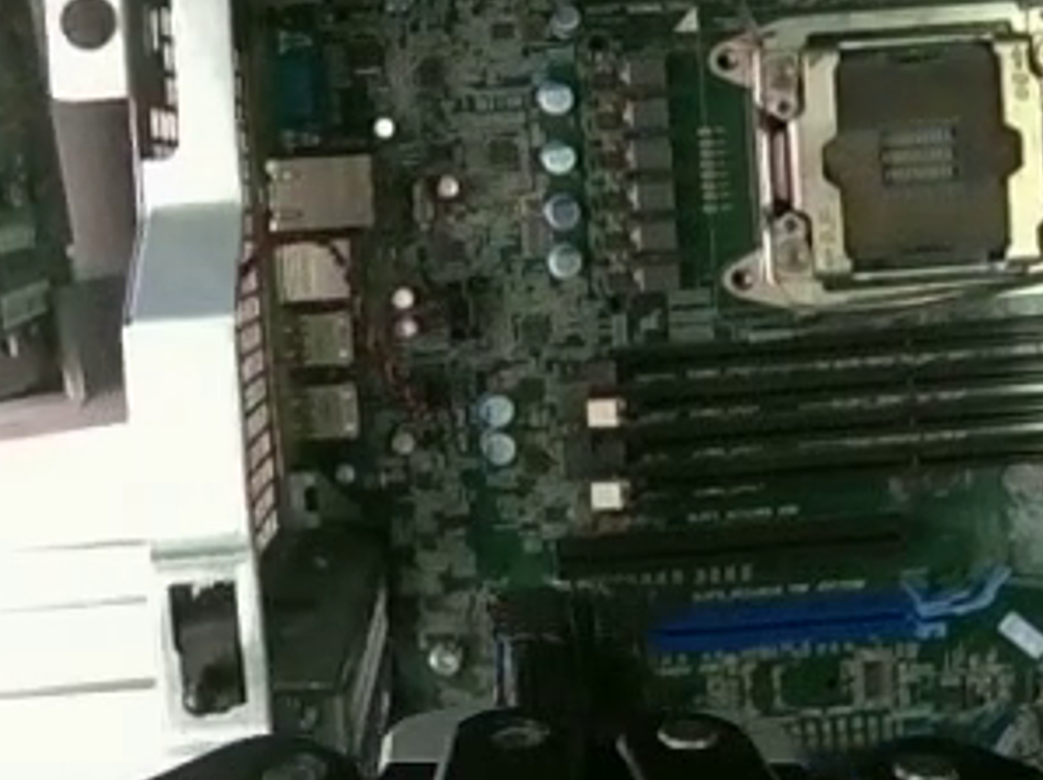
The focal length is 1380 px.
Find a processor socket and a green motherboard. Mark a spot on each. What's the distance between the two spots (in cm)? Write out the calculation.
Processor socket: at (915, 131), depth ≈ 35.3 cm
Green motherboard: at (852, 239), depth ≈ 35.3 cm
Difference in the image plane ≈ 3.2 cm
Depth difference = 35.3 - 35.3 = 0.0 cm
Straight-line distance = √(difference in the image plane² + depth difference²) = √(3.2² + 0.0²) = 3.2 cm
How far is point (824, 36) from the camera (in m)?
0.352
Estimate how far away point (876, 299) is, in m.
0.354
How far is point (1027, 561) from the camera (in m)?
0.358
